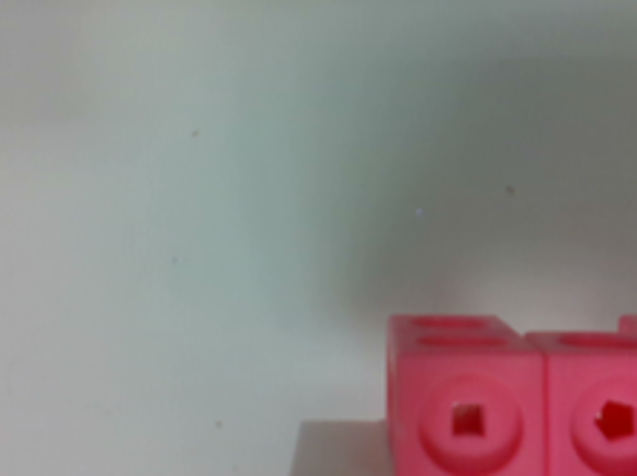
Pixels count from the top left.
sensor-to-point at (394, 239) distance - 7.1 inches
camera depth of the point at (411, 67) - 7.0 inches
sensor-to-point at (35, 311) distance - 7.1 inches
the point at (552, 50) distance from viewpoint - 7.0 inches
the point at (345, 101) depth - 7.0 inches
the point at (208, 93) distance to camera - 7.0 inches
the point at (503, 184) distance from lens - 7.1 inches
